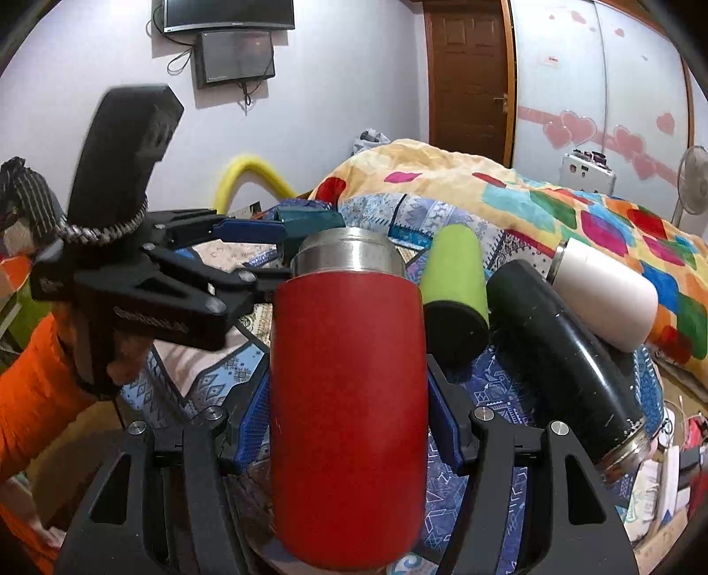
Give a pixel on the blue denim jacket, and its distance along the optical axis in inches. I can't find the blue denim jacket in this picture.
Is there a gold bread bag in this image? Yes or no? No.
Is a red cup visible? Yes or no? Yes.
